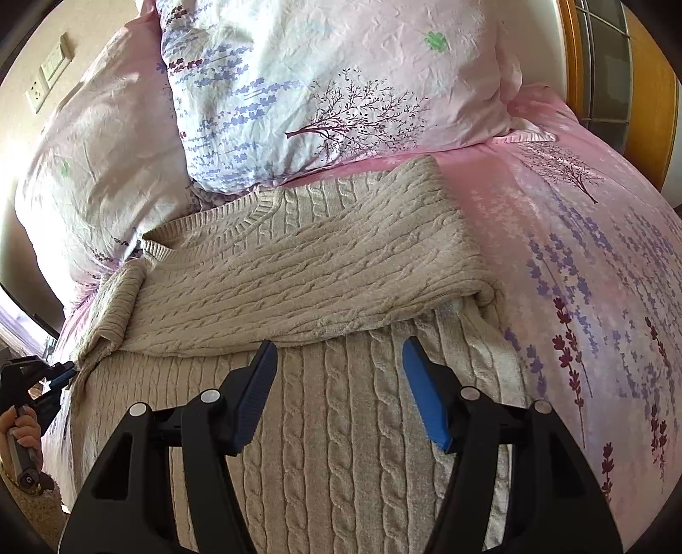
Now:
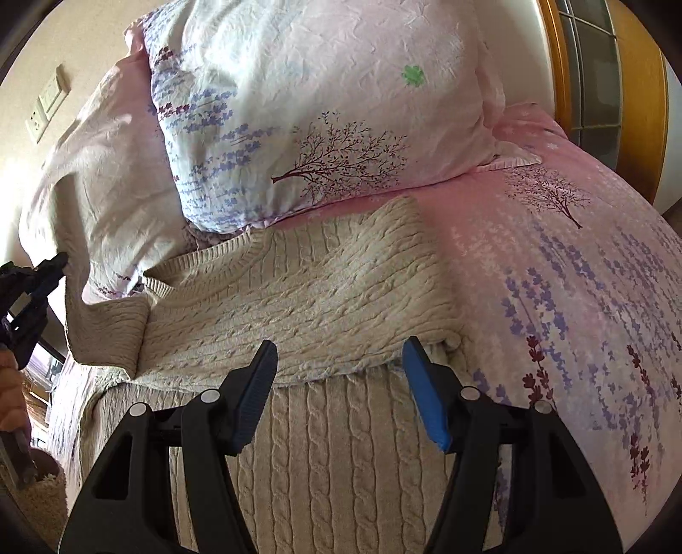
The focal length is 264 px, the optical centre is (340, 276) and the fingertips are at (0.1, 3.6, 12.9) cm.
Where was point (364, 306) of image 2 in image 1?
[388, 258]
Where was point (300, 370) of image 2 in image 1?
[318, 326]
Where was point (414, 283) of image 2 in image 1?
[441, 236]
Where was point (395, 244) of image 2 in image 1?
[420, 198]
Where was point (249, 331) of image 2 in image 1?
[258, 287]
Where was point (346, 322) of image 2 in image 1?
[369, 275]
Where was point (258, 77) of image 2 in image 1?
[278, 33]
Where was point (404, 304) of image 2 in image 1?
[432, 256]
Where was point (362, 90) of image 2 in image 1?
[384, 51]
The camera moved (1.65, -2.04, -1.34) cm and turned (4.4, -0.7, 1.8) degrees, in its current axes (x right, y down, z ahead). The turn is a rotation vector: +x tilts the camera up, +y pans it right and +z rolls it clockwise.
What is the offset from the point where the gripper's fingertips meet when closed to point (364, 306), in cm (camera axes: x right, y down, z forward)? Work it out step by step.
Same point in image 1: (388, 258)
Lens distortion: small
With the camera's turn undone = (388, 258) rotated by (-4.4, 0.7, -1.8) degrees = (391, 277)
Disparity in y = 277 - 306 = -29 px
Pixels from centre = 277 - 276 = 1 px
Depth = (focal length * move down - pixels from centre * move ahead) / disparity = (264 * (-2.04) - 1 * (-1.34)) / (-29) = (-538.56 - (-1.34)) / (-29) = -537.22 / (-29) = 18.5 cm
Right of the camera = (x - centre x) * depth / focal length = (364 - 340) * 18.5 / 264 = 1.7 cm
Down from the camera = (y - centre y) * depth / focal length = (306 - 276) * 18.5 / 264 = 2.1 cm
Offset = (right, down, depth) - fingertips = (1.7, 2.1, 18.5) - (0.1, 3.6, 12.9) = (1.6, -1.5, 5.6) cm
Between the fingers? no
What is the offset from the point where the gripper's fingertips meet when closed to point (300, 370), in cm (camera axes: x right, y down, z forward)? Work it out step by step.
Same point in image 1: (318, 326)
Lens distortion: too large to triangulate
Depth: about 16.7 cm
Right of the camera: about -2.7 cm
Down from the camera: about 6.3 cm
Offset = (right, down, depth) - fingertips = (-2.7, 6.3, 16.7) - (0.1, 3.6, 12.9) = (-2.8, 2.7, 3.8) cm
Between the fingers? no
